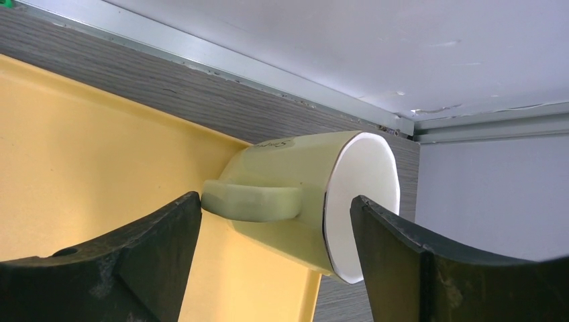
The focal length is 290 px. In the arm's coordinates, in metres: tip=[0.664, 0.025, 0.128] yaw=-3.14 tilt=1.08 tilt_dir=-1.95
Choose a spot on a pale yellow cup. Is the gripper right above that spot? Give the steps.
Pale yellow cup: pixel (285, 189)
Where the gripper would land: (275, 199)
Gap right in the image ≈ -0.001 m
Gap up in the image ≈ 0.005 m
Image right, in the arm's axes = (cos(yaw), sin(yaw)) = (cos(-3.14), sin(-3.14)) = (-1.000, -0.002)
Image up, in the arm's axes = (-sin(yaw), cos(yaw)) = (0.002, -1.000)
Move = gap right * image right + gap up * image up = -0.001 * (-1.000, -0.002) + 0.005 * (0.002, -1.000) = (0.001, -0.005) m
Target = tip + move = (0.664, 0.025) + (0.001, -0.005) = (0.665, 0.020) m
Length of the move = sqrt(0.001^2 + (-0.005)^2) = 0.005 m
Lined up (within 0.02 m)? 0.005 < 0.02, so yes
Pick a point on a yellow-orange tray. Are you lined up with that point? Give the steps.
Yellow-orange tray: pixel (103, 157)
Where the gripper would land: (275, 199)
Gap right in the image ≈ -0.071 m
Gap up in the image ≈ 0.025 m
Image right, in the arm's axes = (cos(yaw), sin(yaw)) = (cos(-3.14), sin(-3.14)) = (-1.000, -0.002)
Image up, in the arm's axes = (-sin(yaw), cos(yaw)) = (0.002, -1.000)
Move = gap right * image right + gap up * image up = -0.071 * (-1.000, -0.002) + 0.025 * (0.002, -1.000) = (0.071, -0.025) m
Target = tip + move = (0.664, 0.025) + (0.071, -0.025) = (0.735, 0.000) m
Length of the move = sqrt(0.071^2 + (-0.025)^2) = 0.075 m
Lined up (within 0.02 m)? 0.075 >= 0.02, so no
